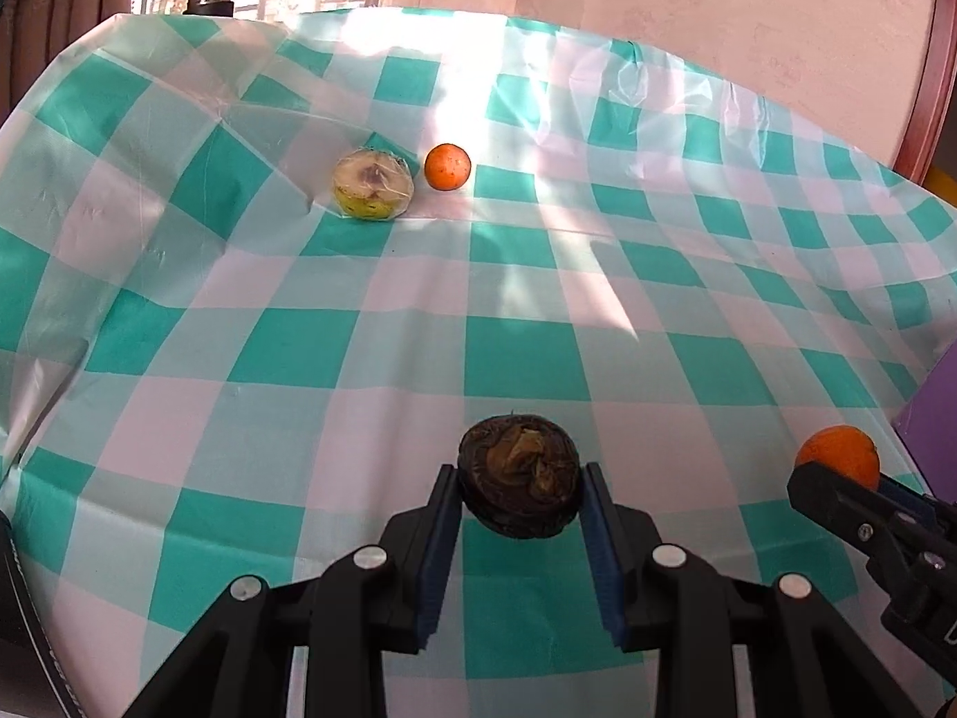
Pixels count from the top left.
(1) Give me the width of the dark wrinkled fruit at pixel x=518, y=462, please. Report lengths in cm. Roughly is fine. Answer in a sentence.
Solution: The width across the dark wrinkled fruit at pixel x=518, y=462 works out to 3 cm.
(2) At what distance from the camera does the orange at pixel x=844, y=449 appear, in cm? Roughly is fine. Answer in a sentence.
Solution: The orange at pixel x=844, y=449 has a depth from the camera of 11 cm.
